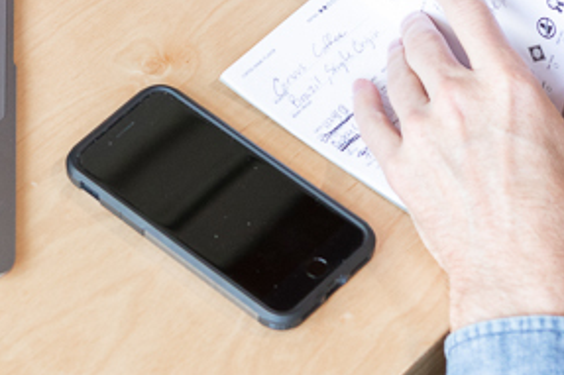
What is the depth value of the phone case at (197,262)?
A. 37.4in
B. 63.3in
A
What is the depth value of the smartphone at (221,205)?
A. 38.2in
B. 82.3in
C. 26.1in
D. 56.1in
A
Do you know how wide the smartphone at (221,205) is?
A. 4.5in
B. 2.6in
B
